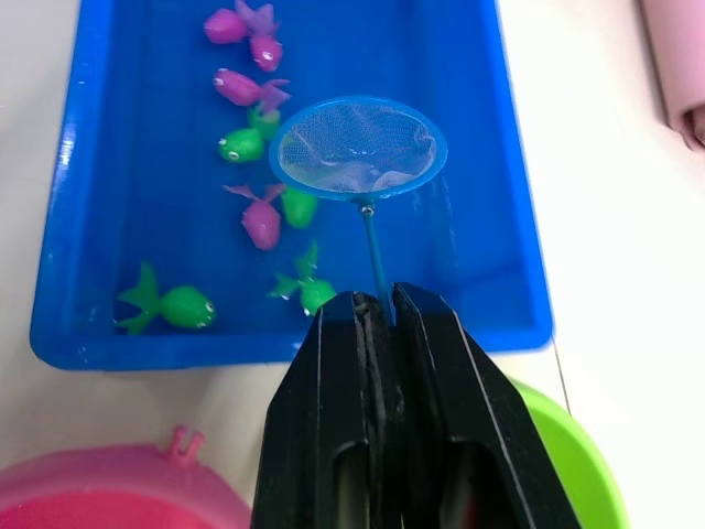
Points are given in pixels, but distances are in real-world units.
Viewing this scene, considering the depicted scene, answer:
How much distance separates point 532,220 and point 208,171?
158 mm

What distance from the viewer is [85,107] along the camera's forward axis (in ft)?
0.467

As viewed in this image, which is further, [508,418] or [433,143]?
[433,143]

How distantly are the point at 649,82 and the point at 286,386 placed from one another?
485 millimetres

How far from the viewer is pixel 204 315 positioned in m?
0.189

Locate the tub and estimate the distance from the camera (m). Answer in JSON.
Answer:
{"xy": [62, 200], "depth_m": 0.131}

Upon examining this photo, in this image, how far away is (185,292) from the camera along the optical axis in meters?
0.188

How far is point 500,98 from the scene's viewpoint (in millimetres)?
203

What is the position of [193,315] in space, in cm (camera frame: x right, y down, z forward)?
(-6.9, 2.3, 18.6)

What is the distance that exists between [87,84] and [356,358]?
0.142 meters

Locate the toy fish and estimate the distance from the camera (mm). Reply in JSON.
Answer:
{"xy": [262, 220], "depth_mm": 209}

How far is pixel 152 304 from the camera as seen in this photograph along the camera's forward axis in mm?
192

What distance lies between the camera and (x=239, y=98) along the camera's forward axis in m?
0.226

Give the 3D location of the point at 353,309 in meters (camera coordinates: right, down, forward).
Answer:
(0.000, 0.009, 0.078)

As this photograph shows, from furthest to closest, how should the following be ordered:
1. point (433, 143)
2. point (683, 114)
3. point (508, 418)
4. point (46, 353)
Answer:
point (683, 114), point (433, 143), point (46, 353), point (508, 418)

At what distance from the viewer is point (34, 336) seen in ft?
0.396

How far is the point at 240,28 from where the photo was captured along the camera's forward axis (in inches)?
9.34

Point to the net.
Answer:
[358, 147]

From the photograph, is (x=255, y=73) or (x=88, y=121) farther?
(x=255, y=73)
